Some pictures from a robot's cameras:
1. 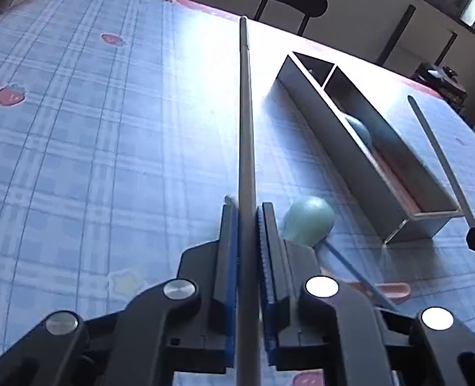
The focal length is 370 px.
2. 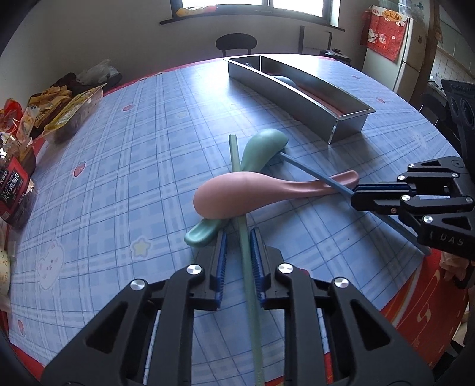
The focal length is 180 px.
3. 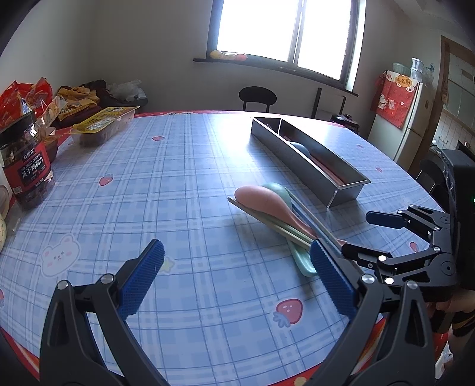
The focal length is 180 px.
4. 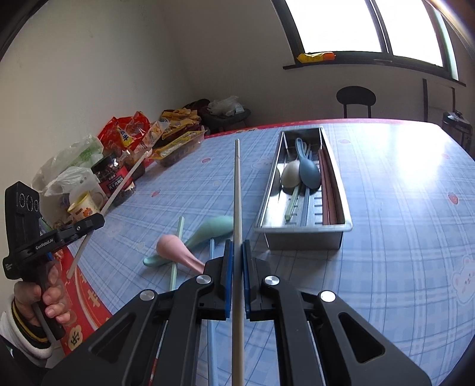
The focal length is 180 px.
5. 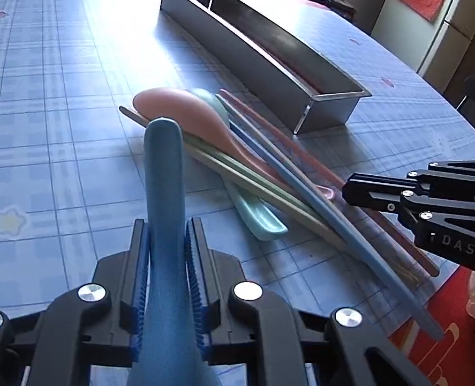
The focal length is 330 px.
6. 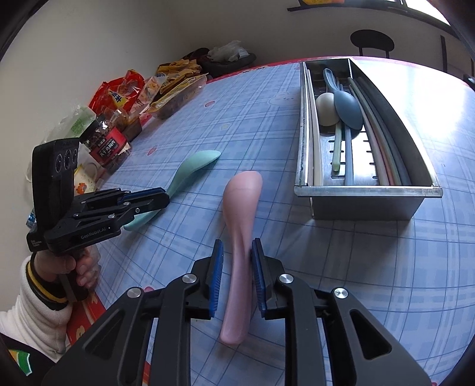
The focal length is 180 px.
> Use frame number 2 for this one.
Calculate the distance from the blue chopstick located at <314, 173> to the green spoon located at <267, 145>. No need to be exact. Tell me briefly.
Roughly 5cm.
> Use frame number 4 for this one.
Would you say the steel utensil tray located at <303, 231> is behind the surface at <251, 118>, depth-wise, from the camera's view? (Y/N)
N
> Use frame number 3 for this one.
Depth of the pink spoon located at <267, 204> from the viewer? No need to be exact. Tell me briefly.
Around 19cm.
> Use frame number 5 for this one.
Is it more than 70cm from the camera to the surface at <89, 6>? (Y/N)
N
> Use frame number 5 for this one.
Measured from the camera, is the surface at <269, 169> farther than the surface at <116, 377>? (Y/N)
Y
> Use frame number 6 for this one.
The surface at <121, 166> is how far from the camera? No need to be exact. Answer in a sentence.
That's 39cm.
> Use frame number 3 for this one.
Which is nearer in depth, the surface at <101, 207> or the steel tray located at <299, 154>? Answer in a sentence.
The surface at <101, 207> is nearer.
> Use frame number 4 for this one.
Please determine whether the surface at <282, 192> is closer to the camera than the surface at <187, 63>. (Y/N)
Y
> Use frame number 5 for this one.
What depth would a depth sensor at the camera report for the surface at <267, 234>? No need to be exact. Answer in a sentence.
It's roughly 17cm from the lens.
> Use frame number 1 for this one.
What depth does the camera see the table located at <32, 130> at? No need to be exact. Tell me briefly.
24cm, roughly.
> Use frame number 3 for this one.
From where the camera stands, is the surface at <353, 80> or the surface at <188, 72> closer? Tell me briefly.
The surface at <188, 72>, I think.
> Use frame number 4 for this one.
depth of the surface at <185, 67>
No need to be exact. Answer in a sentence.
The depth is 117cm.
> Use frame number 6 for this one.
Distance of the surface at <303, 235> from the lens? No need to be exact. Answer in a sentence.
I'd estimate 12cm.
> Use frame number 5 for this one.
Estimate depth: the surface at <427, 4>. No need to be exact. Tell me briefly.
142cm.
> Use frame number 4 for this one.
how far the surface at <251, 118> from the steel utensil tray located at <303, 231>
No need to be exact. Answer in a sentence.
It's about 129cm.
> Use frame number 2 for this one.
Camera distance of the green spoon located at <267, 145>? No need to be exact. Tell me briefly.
Estimated at 16cm.
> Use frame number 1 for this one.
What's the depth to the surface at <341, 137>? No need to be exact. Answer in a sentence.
Its depth is about 36cm.
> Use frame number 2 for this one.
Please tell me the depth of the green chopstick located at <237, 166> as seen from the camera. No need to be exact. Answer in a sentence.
The depth is 15cm.
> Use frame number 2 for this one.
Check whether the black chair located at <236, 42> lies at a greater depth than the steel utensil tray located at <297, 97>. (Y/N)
Y
